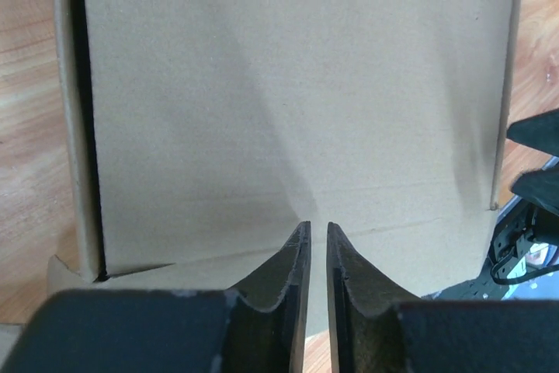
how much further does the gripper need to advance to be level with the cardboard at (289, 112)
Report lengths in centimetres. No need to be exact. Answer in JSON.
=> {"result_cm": 4}
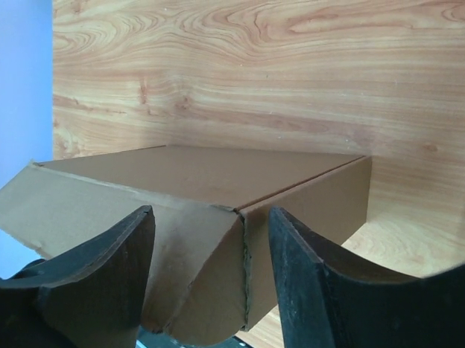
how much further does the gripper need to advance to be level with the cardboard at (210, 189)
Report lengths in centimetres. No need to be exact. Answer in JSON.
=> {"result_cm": 3}
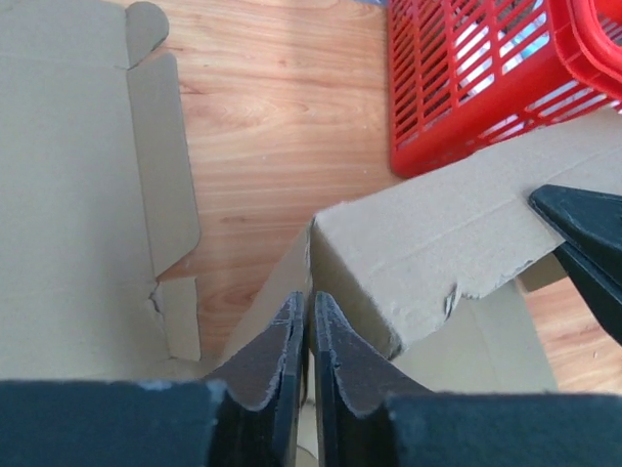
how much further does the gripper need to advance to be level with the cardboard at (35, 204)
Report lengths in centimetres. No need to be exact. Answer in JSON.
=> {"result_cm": 14}
